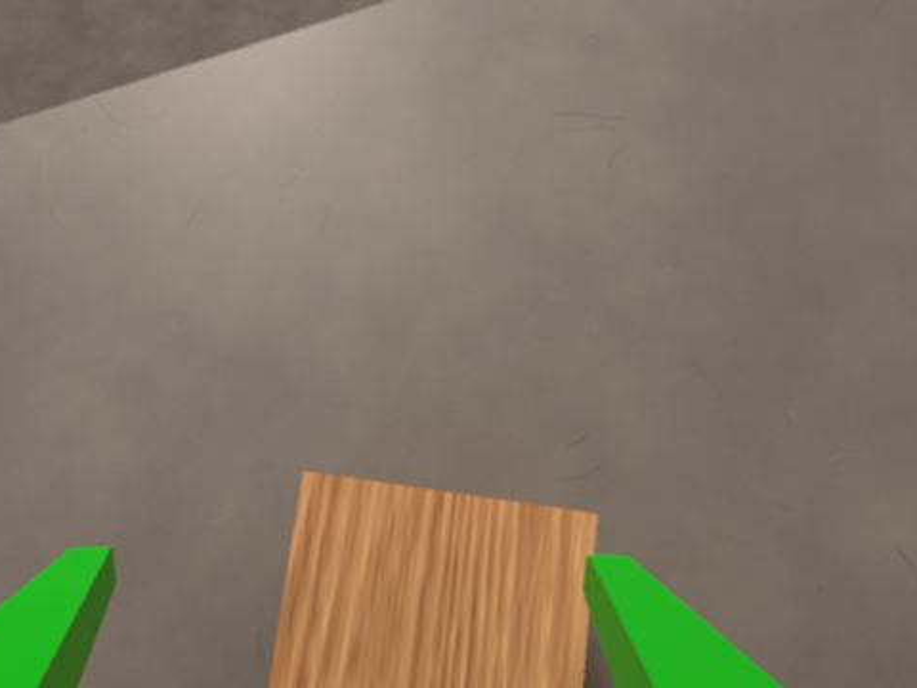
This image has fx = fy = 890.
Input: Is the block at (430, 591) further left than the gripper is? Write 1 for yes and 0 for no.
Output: 0
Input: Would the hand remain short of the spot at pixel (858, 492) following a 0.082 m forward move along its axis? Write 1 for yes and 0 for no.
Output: 1
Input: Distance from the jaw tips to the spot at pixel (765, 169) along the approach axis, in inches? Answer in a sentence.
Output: The remaining forward travel before the fingers are even with the spot at pixel (765, 169) is 6 in.
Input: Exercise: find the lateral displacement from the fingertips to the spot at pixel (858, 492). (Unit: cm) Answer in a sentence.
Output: To line the gripper up with the spot at pixel (858, 492), it needs to move 13 cm right.
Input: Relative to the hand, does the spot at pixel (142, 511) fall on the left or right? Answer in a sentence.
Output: With the gripper as reference, the spot at pixel (142, 511) sits to the left.
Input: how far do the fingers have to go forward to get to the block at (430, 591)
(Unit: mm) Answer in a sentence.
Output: The along-axis distance from the fingertips to the block at (430, 591) works out to 37 mm.
